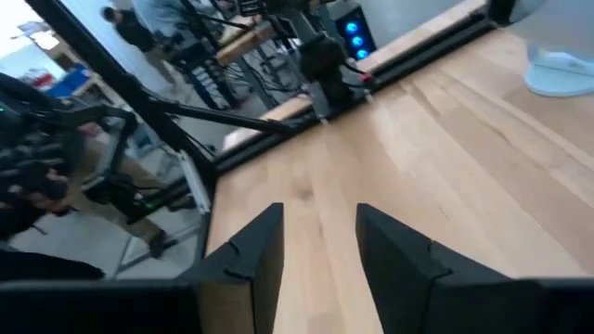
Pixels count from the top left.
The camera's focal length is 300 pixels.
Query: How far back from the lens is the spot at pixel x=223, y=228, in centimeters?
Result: 59
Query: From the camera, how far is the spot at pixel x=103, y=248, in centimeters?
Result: 270
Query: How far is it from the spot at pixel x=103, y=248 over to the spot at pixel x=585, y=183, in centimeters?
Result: 322
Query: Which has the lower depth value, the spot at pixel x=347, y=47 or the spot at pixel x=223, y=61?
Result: spot at pixel x=223, y=61
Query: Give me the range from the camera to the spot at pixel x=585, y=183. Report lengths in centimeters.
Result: 32
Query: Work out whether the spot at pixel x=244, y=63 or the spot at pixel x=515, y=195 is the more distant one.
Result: spot at pixel x=244, y=63
